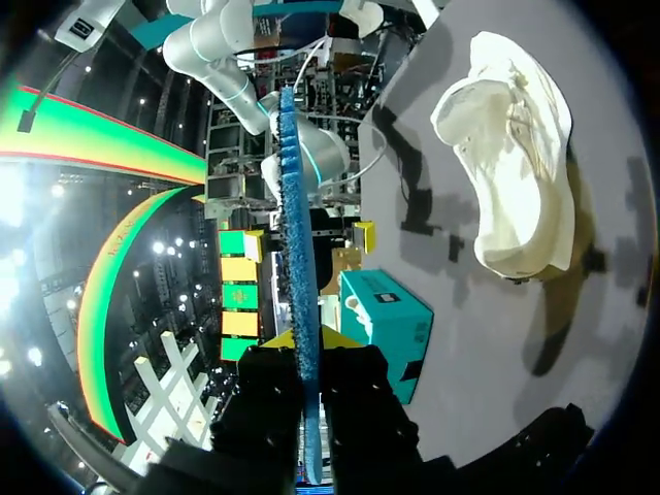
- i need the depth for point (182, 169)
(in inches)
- The depth is 171.8 inches.
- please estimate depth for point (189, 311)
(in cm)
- I'd say 563.7 centimeters.
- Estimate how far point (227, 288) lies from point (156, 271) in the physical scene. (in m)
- Roughly 2.739 meters.
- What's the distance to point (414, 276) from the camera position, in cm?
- Its depth is about 49.8 centimeters.
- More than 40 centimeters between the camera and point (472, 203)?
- No
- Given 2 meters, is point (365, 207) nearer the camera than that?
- Yes
